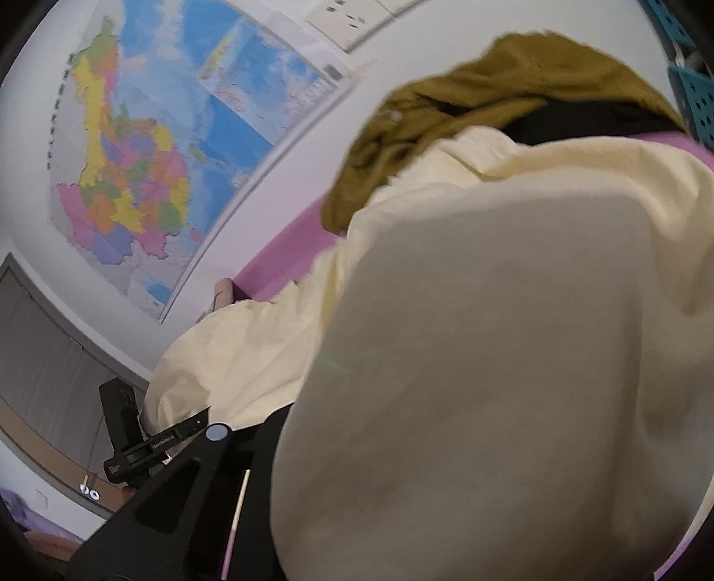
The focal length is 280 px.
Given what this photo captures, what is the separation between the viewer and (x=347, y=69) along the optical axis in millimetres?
298

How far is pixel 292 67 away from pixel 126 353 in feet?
5.705

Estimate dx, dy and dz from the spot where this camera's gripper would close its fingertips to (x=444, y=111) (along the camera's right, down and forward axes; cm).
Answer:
(8.1, -20.6, 8.4)

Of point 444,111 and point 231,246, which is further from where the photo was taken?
point 231,246

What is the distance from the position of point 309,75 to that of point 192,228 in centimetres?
41.4

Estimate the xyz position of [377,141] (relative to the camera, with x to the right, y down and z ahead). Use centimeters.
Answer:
(2.0, -15.0, 25.1)

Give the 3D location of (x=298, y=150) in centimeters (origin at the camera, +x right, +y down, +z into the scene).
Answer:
(-9.5, -22.5, 39.9)

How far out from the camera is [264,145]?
395 millimetres

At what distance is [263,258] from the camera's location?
1.744ft

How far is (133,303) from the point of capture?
806 mm

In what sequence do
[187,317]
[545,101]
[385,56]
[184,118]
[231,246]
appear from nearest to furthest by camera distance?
[545,101] → [385,56] → [184,118] → [231,246] → [187,317]

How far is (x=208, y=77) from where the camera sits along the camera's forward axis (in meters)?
0.305

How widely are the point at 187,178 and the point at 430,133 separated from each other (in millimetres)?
477

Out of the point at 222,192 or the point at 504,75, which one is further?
the point at 222,192

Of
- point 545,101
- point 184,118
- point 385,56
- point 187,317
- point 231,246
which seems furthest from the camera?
point 187,317

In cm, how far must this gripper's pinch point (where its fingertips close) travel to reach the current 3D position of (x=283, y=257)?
42.3

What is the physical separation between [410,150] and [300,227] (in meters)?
0.286

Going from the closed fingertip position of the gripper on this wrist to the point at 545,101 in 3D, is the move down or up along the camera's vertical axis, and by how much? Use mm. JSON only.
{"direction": "up", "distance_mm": 181}

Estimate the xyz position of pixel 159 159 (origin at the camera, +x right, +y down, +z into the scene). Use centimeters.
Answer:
(-41.1, -27.1, 41.5)

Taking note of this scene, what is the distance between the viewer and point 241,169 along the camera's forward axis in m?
0.429

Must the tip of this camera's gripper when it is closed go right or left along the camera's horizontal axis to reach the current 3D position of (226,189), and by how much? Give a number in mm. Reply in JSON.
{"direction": "left", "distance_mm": 250}

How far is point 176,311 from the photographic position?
77.1 centimetres

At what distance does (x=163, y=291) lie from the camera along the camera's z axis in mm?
712

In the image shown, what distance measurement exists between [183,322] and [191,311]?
105 mm

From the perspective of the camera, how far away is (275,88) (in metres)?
0.325

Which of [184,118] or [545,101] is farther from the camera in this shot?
[184,118]

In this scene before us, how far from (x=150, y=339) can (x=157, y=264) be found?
1.900 feet
